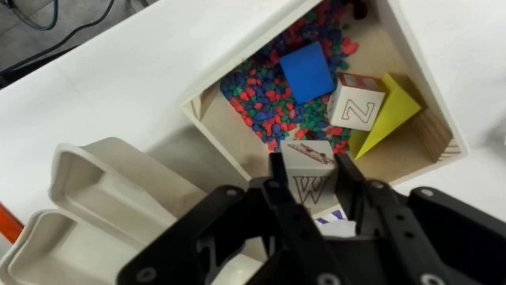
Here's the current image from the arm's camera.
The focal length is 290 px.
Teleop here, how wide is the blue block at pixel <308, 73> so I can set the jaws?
approx. 2.9 centimetres

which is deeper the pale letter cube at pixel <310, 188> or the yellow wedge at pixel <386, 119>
the yellow wedge

